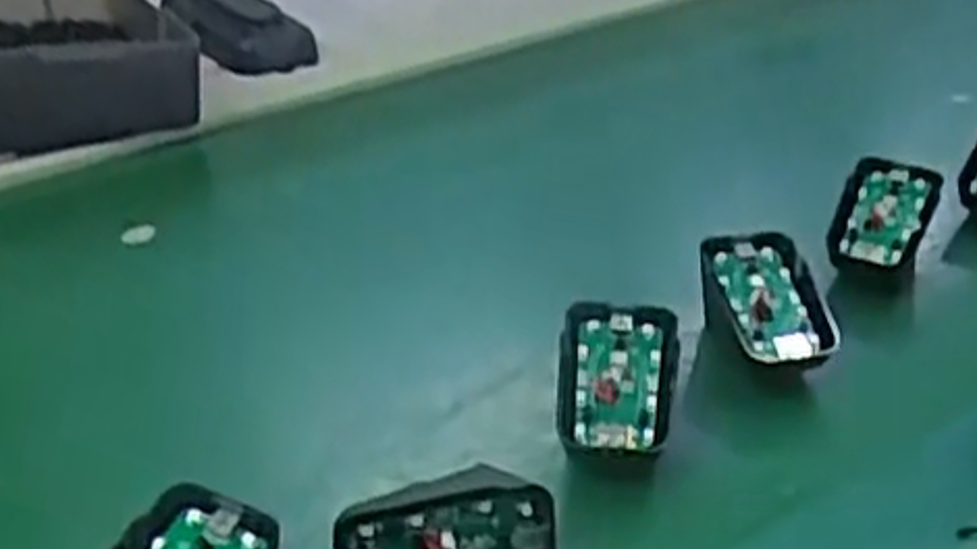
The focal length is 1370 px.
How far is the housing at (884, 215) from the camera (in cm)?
65.9
